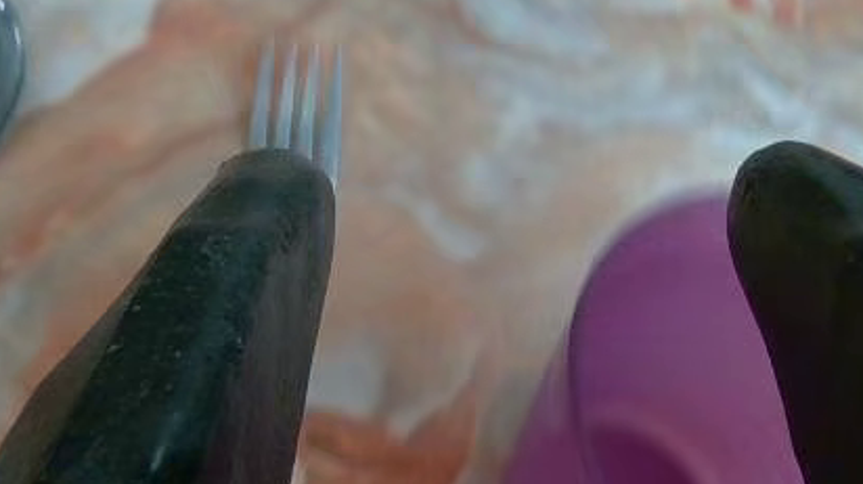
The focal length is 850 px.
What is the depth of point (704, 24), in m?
0.30
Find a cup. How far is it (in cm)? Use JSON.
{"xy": [642, 482], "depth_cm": 19.4}
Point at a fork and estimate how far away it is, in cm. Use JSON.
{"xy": [300, 97], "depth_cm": 24.2}
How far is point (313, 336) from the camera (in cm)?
9.1
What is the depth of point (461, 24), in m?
0.28
